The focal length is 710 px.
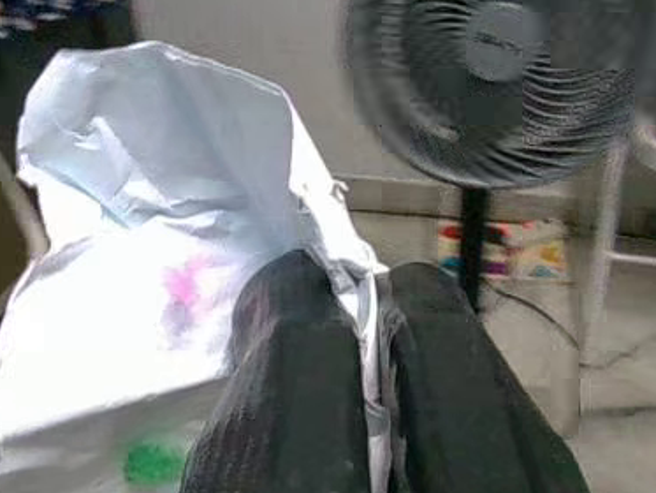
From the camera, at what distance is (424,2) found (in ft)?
1.93

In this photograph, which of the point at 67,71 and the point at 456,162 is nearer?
the point at 67,71

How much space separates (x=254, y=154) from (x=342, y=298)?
0.126 feet

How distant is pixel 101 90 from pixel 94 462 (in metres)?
0.06

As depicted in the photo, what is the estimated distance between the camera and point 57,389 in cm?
10.0

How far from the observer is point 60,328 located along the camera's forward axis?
0.11m

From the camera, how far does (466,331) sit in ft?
0.25

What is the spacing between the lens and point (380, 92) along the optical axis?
0.63 meters

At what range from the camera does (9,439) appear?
0.09 m

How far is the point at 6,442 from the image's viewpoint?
0.307 ft

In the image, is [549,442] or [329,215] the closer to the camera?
[549,442]

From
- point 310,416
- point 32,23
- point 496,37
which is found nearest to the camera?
point 310,416

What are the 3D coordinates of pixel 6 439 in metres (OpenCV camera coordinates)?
(-0.043, 0.026, 0.094)

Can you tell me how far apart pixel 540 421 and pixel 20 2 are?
129.6cm

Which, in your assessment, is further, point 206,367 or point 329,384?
point 206,367

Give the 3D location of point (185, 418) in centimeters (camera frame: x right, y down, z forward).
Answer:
(-2.1, 2.5, 10.4)

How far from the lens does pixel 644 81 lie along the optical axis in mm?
571

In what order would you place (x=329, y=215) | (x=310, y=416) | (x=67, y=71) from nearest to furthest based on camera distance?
1. (x=310, y=416)
2. (x=329, y=215)
3. (x=67, y=71)

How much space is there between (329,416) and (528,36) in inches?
22.39

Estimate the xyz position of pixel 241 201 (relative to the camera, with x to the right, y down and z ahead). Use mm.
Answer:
(-15, -7, 121)

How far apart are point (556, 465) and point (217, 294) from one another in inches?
2.53

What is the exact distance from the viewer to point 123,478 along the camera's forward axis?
0.10m
